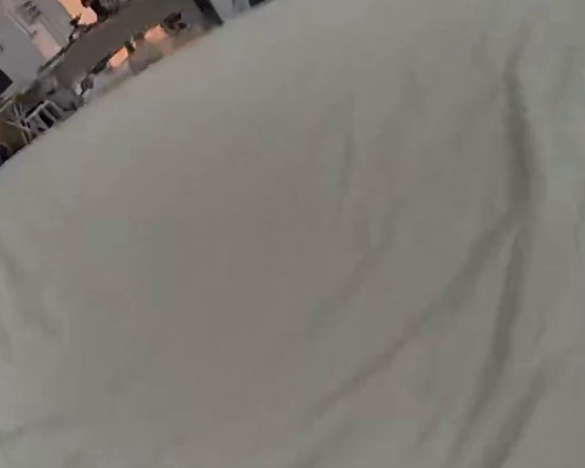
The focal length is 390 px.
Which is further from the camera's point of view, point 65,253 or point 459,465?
point 65,253

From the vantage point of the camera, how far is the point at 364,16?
0.516m

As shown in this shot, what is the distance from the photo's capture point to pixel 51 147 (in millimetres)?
840

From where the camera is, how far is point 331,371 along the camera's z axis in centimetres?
18.2

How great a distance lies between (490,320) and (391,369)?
5.3cm

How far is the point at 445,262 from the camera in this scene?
202mm

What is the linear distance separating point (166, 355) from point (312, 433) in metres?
0.111

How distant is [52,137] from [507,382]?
113.5 centimetres

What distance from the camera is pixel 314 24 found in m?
0.577

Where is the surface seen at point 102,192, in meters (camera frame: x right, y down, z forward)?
(-0.234, -0.059, 0.453)

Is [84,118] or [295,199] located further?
[84,118]

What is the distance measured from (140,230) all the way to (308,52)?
0.320 metres

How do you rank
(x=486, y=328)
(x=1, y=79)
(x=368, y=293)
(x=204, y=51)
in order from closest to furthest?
(x=486, y=328), (x=368, y=293), (x=204, y=51), (x=1, y=79)

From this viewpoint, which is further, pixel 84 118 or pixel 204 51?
pixel 84 118

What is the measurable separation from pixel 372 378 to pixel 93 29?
1.723 metres

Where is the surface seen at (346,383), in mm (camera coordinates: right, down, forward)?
(28, 68, 175)

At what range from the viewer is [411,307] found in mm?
191

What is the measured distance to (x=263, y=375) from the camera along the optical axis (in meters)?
0.194

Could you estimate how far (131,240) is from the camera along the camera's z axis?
0.339m

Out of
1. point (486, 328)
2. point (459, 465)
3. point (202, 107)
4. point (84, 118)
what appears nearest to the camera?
point (459, 465)

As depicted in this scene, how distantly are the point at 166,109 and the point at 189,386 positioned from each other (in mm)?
493

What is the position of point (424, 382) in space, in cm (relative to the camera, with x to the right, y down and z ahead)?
(6.2, 6.2, 16.3)

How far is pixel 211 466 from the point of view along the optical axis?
0.163 metres
